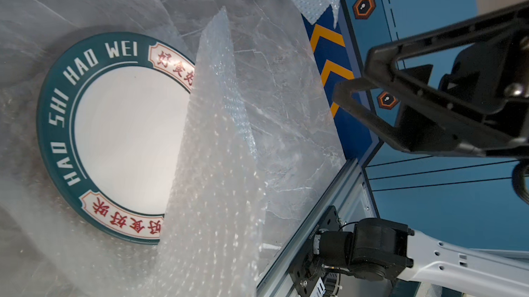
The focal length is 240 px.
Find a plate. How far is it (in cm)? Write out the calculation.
Position in the image: (114, 91)
Opposite edges: (89, 222), (127, 32)
Size in pixels = √((127 − 89)² + (222 − 32)²) = 194 px
Real size ≈ 18.0 cm
Distance = focal length × real size ÷ size in pixels = 240 × 18.0 ÷ 194 = 22.3 cm
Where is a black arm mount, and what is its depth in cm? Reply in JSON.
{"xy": [508, 103], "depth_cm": 11.8}
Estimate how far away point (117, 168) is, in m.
0.235
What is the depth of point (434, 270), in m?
0.334
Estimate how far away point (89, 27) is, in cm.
23.3
